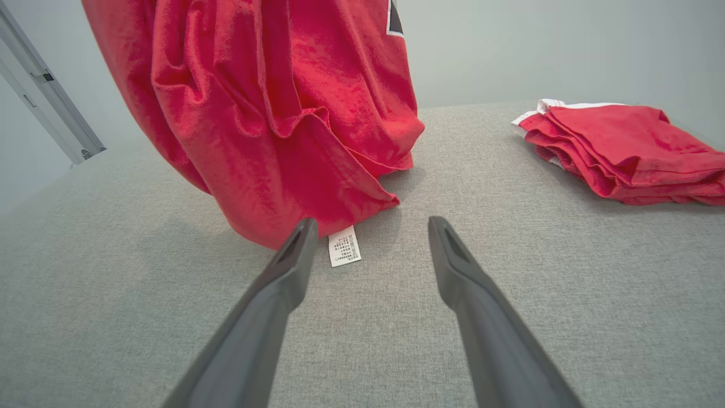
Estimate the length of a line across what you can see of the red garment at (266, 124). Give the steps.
Physical size ≈ 21.9 cm
Edges: (139, 124), (421, 124)
Apparent size = 421 − 139 = 282 px
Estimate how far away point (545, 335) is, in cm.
18.1
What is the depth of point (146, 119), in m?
0.15
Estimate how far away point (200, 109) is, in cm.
14.0
